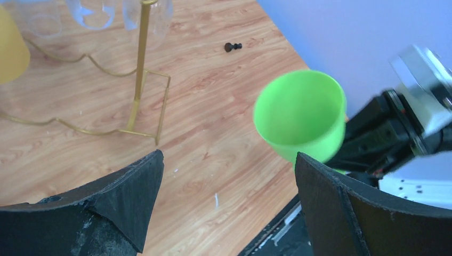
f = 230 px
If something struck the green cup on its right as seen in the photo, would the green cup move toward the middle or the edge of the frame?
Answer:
The middle
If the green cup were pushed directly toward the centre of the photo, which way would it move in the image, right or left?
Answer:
Left
